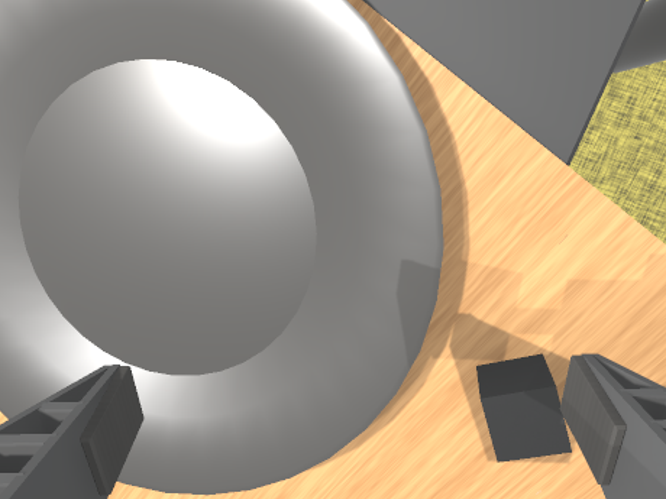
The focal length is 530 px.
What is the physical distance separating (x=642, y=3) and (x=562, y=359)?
5.84 inches

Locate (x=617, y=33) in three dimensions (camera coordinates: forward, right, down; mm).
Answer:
(201, 110, -84)

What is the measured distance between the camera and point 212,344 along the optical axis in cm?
26.4

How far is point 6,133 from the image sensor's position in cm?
25.5

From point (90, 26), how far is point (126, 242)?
9.9 centimetres

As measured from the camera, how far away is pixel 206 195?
0.245 m

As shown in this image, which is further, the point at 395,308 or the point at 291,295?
the point at 291,295

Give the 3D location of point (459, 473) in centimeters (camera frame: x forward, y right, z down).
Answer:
(25.8, 6.2, 11.0)

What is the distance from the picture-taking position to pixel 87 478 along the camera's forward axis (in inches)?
3.79

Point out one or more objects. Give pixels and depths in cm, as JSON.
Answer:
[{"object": "cube", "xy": [521, 408], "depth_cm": 21.2}, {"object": "plate", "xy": [196, 209], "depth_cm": 24.8}]

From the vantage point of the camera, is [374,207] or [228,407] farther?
[228,407]

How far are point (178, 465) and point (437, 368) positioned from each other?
5.51 inches

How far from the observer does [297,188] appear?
9.27 inches

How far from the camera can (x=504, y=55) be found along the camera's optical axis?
0.211m

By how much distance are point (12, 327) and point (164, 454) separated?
104 mm

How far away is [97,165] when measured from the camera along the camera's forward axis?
0.253m

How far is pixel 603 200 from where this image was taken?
21.4 centimetres
